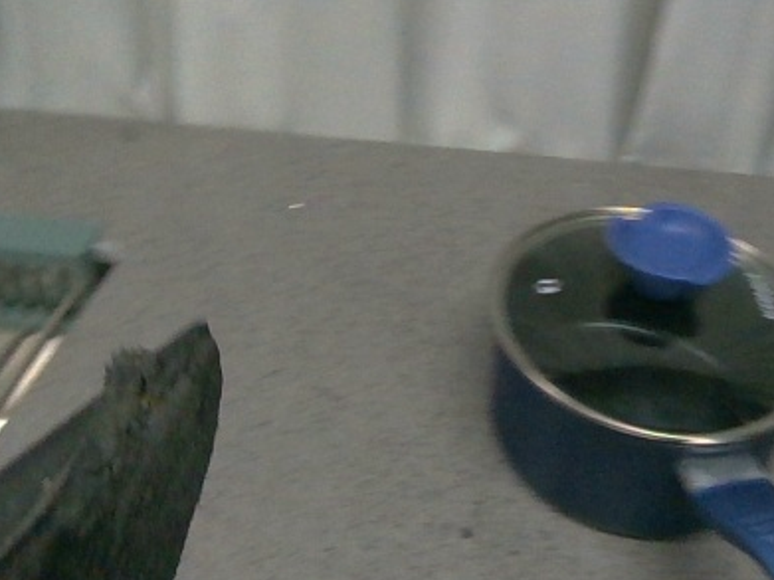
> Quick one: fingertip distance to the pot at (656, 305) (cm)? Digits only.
33.6
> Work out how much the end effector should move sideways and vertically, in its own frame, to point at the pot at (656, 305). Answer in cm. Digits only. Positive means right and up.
9.3, -19.4
